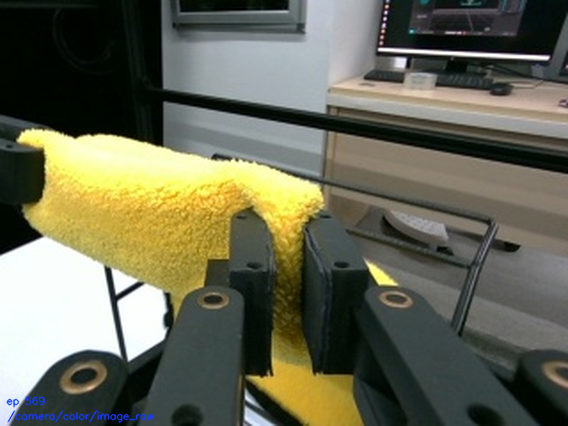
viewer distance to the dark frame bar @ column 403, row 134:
1.0 m
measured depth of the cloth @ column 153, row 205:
0.1 m
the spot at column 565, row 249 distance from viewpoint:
1.2 m
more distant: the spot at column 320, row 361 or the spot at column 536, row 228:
The spot at column 536, row 228
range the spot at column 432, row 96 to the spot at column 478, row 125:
0.2 m
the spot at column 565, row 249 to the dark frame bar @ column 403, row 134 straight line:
0.7 m
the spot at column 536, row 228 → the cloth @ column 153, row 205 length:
1.4 m
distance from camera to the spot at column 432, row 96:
1.3 m
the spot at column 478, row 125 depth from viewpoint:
1.2 m
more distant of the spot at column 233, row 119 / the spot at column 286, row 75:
The spot at column 233, row 119
